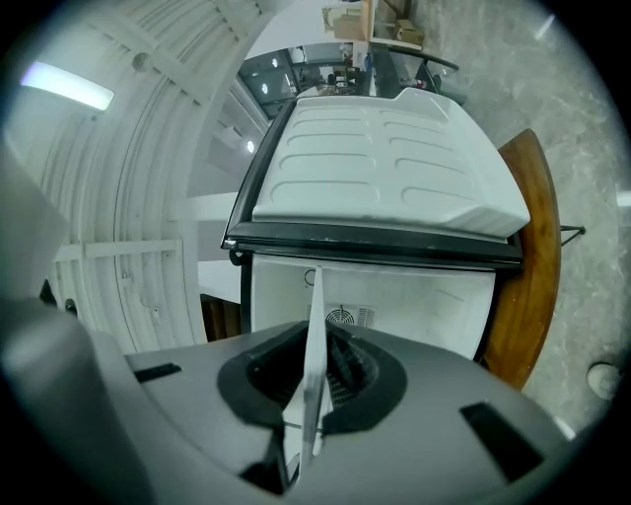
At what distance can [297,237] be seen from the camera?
16.2cm

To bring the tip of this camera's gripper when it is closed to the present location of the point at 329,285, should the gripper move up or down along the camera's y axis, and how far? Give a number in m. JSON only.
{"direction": "down", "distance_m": 0.047}

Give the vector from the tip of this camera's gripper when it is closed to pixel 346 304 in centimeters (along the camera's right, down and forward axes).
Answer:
(9.9, 10.2, 30.8)

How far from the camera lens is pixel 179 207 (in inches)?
49.78

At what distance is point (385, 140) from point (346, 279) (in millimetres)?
342

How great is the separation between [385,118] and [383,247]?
283 millimetres

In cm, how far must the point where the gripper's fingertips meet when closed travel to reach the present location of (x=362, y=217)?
12.1

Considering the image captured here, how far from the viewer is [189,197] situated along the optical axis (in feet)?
4.306

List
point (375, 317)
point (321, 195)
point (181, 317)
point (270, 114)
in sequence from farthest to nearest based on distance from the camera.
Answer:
1. point (270, 114)
2. point (181, 317)
3. point (375, 317)
4. point (321, 195)

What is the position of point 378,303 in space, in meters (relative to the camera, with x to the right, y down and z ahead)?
(0.182, 0.151, 0.398)

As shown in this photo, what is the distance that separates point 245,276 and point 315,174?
0.643ft

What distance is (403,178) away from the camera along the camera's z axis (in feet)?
0.585

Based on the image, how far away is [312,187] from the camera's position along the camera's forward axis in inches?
7.47

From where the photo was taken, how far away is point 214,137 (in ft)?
12.206

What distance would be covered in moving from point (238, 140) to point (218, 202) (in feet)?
18.627

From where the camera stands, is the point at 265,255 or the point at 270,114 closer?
the point at 265,255

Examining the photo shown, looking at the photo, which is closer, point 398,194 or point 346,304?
point 398,194

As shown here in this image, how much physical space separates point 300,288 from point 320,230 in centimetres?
31.1

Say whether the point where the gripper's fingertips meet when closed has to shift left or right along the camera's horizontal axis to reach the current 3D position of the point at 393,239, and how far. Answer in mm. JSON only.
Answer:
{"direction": "right", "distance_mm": 91}

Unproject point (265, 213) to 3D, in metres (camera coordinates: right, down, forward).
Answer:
(-0.061, -0.046, 0.177)

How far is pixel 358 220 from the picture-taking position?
0.531 ft

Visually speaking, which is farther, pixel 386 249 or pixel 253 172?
pixel 253 172

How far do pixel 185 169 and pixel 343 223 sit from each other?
80.02 inches

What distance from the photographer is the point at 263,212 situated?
178 millimetres

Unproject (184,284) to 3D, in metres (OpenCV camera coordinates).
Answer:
(-1.471, 0.381, 1.353)

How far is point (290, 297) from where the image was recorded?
419mm

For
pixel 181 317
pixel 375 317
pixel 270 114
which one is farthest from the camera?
pixel 270 114
